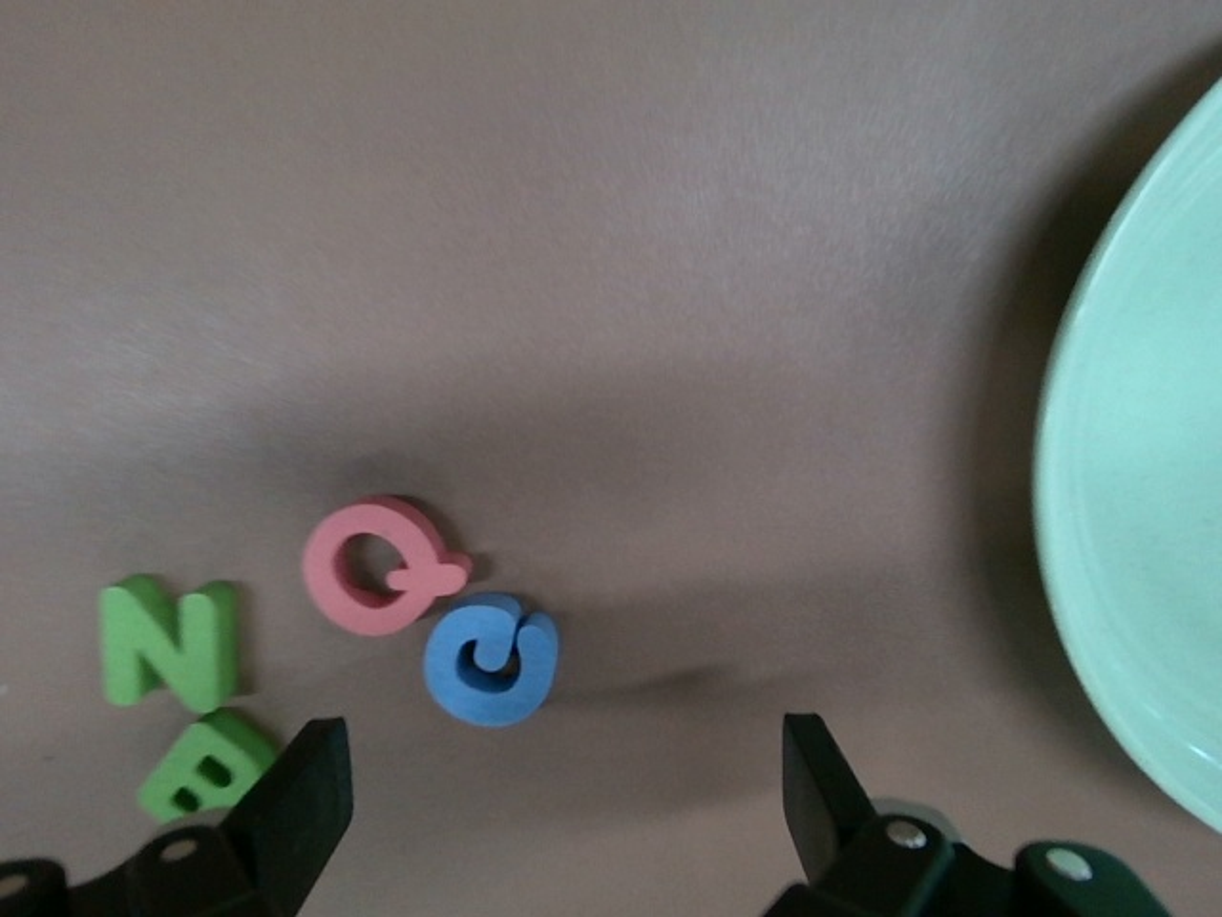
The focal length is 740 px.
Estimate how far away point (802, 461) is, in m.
0.17
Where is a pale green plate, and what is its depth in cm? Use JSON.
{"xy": [1144, 572], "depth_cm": 16.8}
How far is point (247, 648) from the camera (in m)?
0.19
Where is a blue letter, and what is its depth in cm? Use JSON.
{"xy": [491, 660], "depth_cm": 17.8}
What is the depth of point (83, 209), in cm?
17.1
